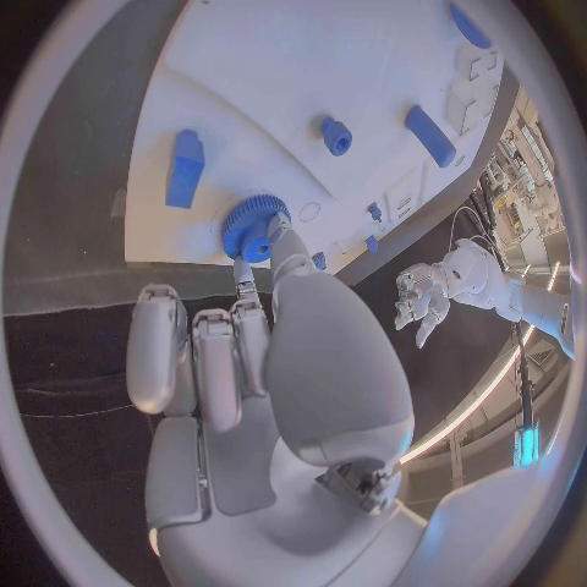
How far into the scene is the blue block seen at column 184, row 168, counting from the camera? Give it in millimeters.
50 millimeters
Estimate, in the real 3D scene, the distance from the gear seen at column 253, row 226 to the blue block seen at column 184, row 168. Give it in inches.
2.7 inches
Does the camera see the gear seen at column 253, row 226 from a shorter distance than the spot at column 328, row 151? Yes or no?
no
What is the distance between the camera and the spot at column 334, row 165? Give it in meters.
0.101 meters
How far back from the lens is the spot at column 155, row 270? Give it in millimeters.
127 millimeters
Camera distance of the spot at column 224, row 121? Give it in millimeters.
61 millimeters
